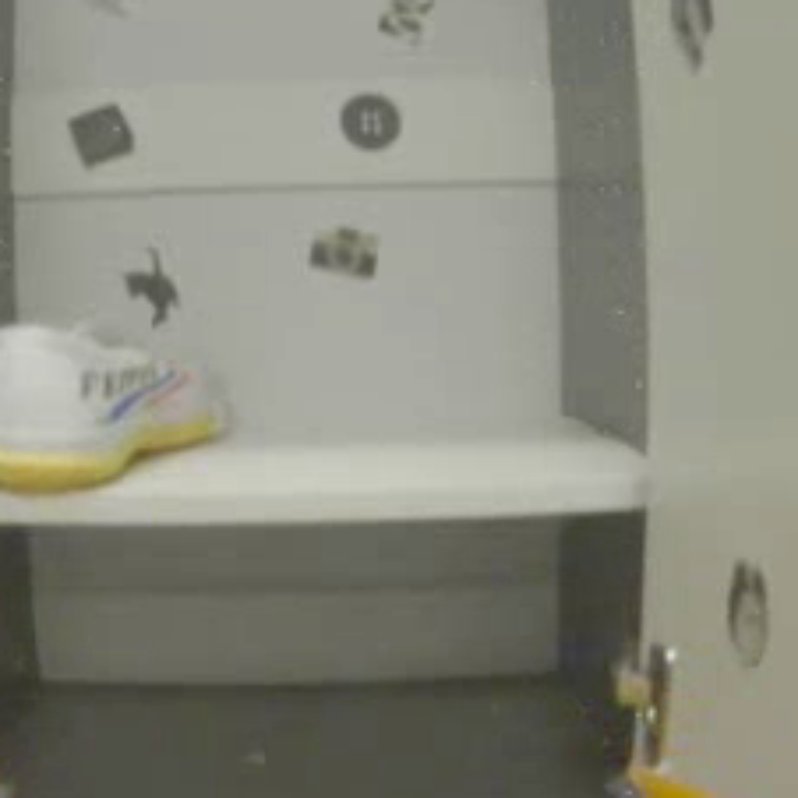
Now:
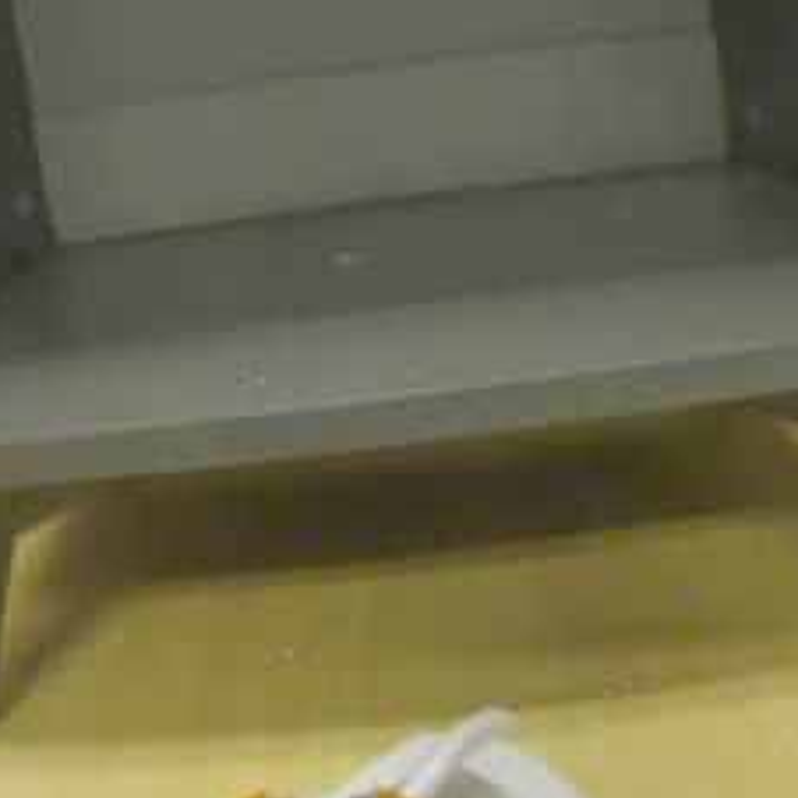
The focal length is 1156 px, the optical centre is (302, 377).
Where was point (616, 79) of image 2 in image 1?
[482, 612]
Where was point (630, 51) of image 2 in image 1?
[487, 584]
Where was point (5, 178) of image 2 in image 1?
[15, 645]
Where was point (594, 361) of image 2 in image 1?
out of view
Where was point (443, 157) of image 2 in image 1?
[337, 652]
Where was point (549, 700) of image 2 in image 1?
out of view
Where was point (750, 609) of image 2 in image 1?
out of view
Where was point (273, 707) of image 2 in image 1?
out of view
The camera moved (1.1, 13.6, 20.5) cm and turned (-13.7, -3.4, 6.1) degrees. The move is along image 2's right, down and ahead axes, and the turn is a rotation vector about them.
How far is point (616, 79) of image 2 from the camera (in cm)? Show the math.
Match in image 1: (482, 612)
Lens distortion: too large to triangulate
Depth by eye ≈ 50.6 cm
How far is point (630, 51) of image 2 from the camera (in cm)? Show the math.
Match in image 1: (487, 584)
Lens distortion: too large to triangulate
Depth by eye ≈ 50.1 cm
